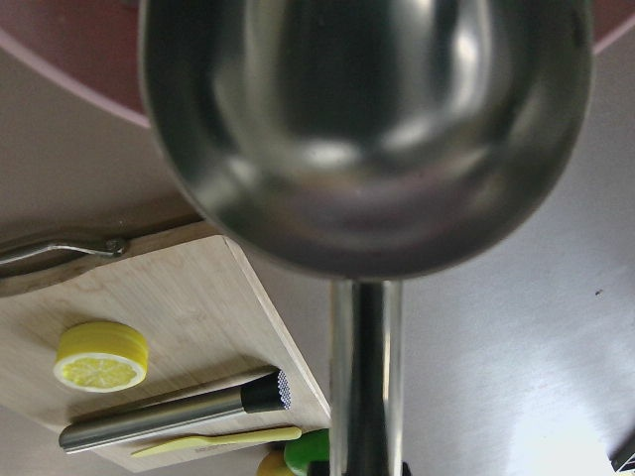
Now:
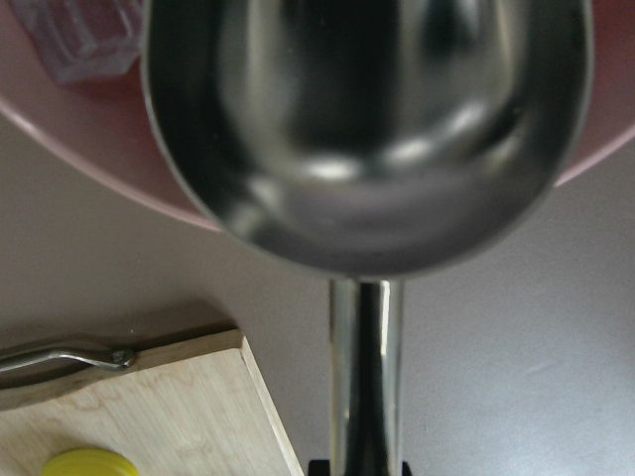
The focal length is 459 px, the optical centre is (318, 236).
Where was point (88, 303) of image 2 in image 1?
[75, 199]
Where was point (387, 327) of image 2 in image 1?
moved
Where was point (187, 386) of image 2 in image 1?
[177, 268]
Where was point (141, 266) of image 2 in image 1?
[120, 163]
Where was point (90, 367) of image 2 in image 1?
[87, 255]
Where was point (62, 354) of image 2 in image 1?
[59, 245]
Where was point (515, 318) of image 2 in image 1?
hidden
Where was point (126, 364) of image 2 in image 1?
[120, 252]
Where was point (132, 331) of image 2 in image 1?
[121, 222]
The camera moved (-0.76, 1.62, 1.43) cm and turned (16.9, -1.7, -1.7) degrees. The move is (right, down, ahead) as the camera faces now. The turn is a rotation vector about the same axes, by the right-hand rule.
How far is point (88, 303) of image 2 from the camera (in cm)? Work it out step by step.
In image 1: (75, 199)
Lens distortion: small
With the camera's turn undone = (75, 199) rotated by (-16.9, 1.7, 1.7) degrees = (87, 328)
Shift in y = 328 - 303 = 25 px
Pixels from centre = 328 - 236 = 92 px
Depth = (focal length * move down - pixels from centre * move ahead) / shift = (459 * 1.62 - 92 * 1.43) / 25 = (743.58 - 131.56) / 25 = 612.02 / 25 = 24.5 cm
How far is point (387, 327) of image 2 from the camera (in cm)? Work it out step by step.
In image 1: it moved, so can't triangulate
Estimated depth ~ 9.6 cm
